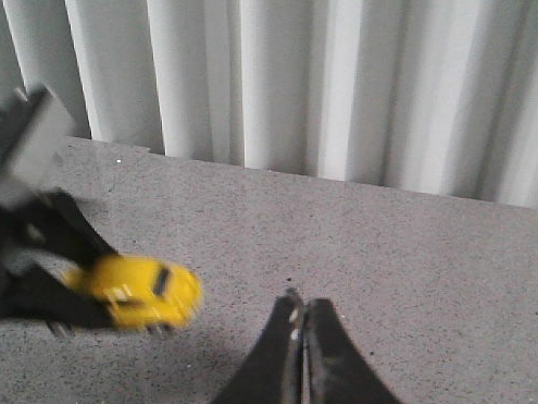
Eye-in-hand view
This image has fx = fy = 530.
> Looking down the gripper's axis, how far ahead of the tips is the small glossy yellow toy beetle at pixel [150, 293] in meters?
0.204
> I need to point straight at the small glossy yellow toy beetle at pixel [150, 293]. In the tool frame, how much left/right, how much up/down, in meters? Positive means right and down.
(-0.098, 0.114)
